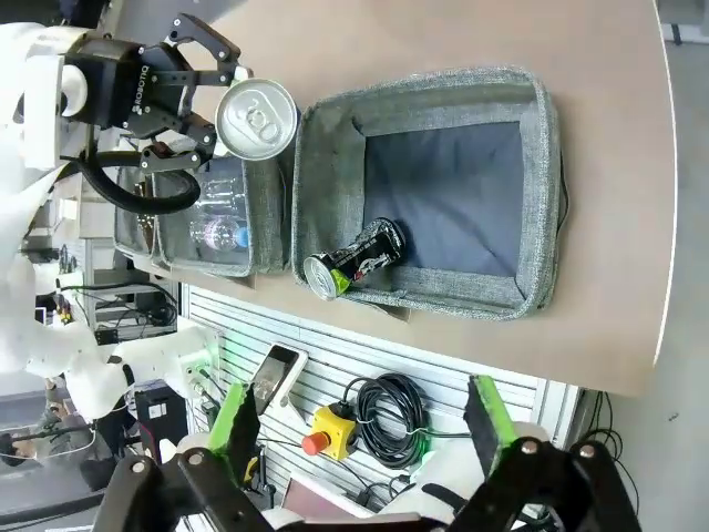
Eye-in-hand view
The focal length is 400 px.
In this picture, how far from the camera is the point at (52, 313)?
230.2cm
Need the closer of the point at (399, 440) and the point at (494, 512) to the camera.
The point at (494, 512)
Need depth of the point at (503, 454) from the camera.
9.4cm
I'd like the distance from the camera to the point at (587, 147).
32.8cm
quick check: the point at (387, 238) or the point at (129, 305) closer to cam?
The point at (387, 238)
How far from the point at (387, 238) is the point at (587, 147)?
23.7cm
